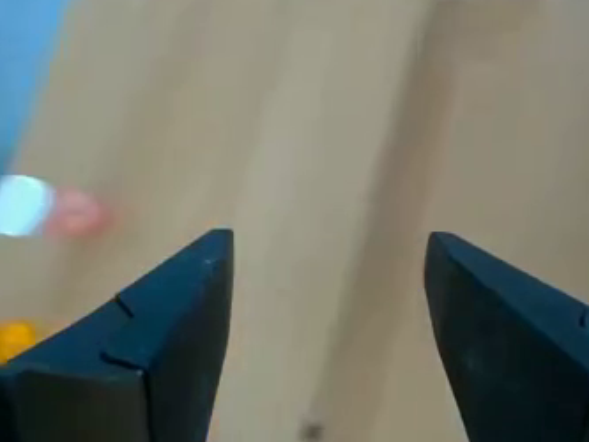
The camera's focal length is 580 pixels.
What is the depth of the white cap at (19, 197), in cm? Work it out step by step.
Physical size ≈ 2.6 cm
Opposite edges: (19, 175), (19, 236)
Apparent size = 236 - 175 = 61 px
Depth = focal length · physical size / apparent size = 580 · 2.6 / 61 = 24.7 cm
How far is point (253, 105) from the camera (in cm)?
30.2
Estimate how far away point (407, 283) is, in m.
0.417
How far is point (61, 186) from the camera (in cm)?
31.0
